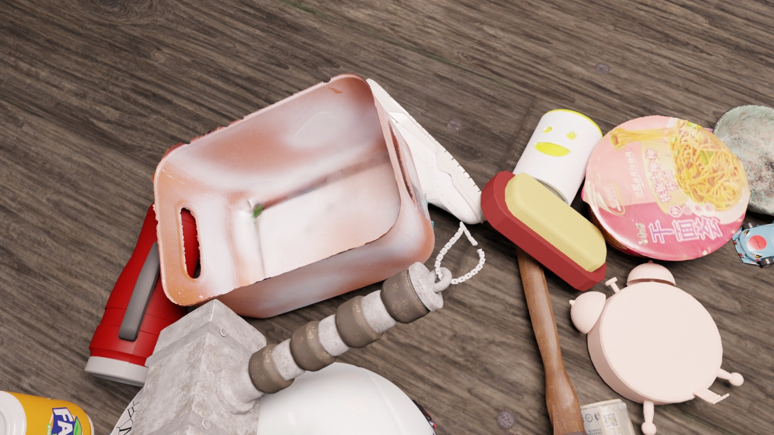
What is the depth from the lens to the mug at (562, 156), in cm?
69.7
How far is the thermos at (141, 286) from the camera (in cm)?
62.6
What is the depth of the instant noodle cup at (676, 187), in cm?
67.2
